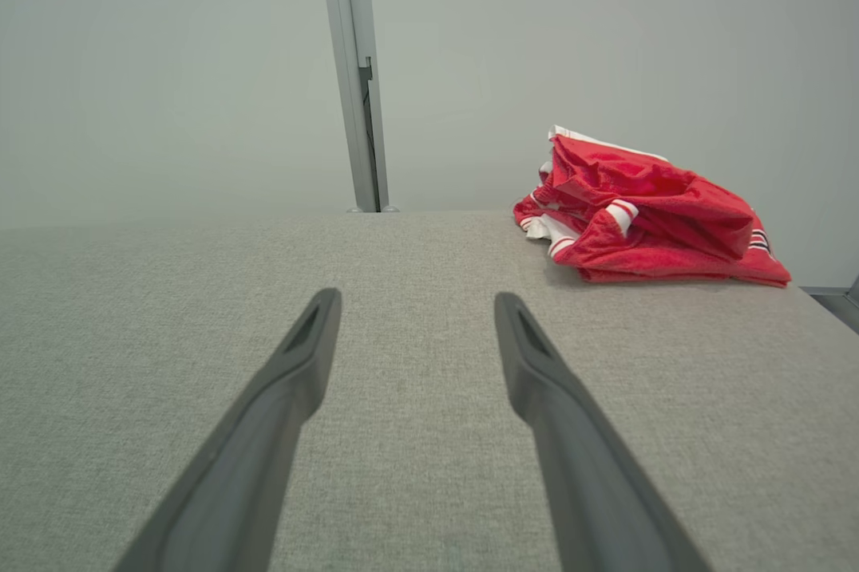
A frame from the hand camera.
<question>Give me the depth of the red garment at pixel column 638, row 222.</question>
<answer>31.3 cm</answer>
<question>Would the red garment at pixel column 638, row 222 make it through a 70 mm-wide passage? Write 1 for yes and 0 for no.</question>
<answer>0</answer>
